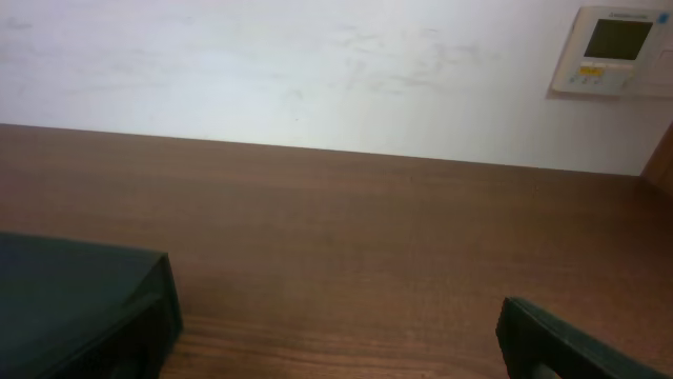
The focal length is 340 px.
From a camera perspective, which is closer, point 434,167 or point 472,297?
point 472,297

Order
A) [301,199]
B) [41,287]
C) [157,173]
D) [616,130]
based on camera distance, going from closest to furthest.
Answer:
[41,287], [301,199], [157,173], [616,130]

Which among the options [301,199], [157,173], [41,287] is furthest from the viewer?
[157,173]

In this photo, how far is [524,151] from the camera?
606mm

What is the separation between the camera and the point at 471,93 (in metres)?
0.559

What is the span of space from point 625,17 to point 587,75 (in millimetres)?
82

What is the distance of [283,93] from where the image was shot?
22.78 inches

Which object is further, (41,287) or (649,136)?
(649,136)

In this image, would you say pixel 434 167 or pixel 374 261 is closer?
pixel 374 261

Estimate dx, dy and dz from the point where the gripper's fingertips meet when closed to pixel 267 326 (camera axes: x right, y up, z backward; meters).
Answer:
(-0.055, -0.082, -0.193)

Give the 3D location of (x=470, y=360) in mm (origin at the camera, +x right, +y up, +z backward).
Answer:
(111, -139, -274)

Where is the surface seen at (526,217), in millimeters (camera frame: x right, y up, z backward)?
(268, -40, -471)

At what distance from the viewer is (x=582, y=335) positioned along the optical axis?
70 mm

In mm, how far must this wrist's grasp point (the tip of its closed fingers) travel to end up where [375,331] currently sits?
218

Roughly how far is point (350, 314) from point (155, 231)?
242mm

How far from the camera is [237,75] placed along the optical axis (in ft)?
1.861

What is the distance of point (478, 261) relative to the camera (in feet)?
1.250

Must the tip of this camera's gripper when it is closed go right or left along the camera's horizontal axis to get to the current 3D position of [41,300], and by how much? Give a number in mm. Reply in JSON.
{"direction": "left", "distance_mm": 169}

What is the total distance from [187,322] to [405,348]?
183 millimetres

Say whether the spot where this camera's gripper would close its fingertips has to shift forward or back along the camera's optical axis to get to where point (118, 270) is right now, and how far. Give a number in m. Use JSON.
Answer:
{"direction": "forward", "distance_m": 0.128}

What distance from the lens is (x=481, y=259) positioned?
15.16 inches

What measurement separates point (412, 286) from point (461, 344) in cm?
7.0

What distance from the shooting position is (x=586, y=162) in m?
0.609

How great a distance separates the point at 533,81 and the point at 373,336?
1.591 ft

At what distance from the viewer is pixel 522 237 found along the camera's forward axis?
1.404ft

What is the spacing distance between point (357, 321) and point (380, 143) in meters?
0.377

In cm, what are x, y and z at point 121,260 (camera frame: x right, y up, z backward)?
(-14.5, -4.9, -23.1)
